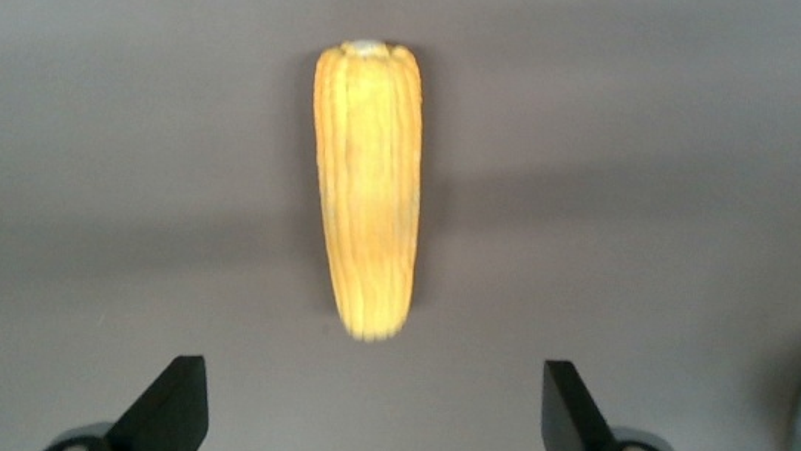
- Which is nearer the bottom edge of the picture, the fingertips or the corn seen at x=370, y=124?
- The fingertips are nearer the bottom of the picture than the corn seen at x=370, y=124.
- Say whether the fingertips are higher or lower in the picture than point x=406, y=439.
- In the picture, the fingertips appear higher than point x=406, y=439.
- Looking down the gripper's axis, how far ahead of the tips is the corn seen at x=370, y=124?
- 3.9 inches more.
